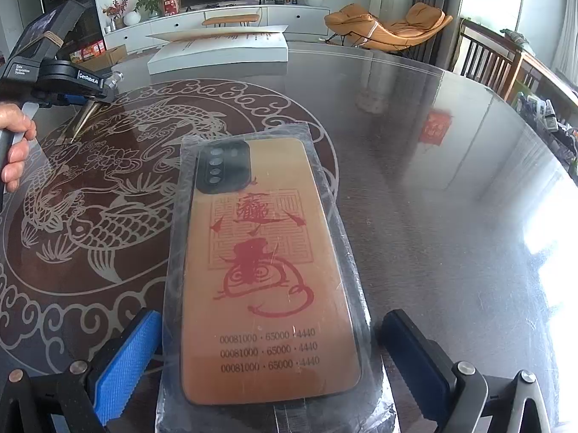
<question>narrower than 10 centimeters, the orange phone case?</question>
<answer>Yes</answer>
<question>Where along the depth axis is the orange phone case, counting from the camera? In cm, please.</question>
<answer>About 9.6 centimeters</answer>
<question>If you measured straight from the plastic-wrapped package at (276, 400) to the orange phone case at (269, 329) with a ruler, what would you get? In cm, please.</question>
<answer>About 2.8 centimeters</answer>
<question>Estimate the distance from the camera to the plastic-wrapped package. In cm, please.</question>
<answer>About 8.2 centimeters</answer>
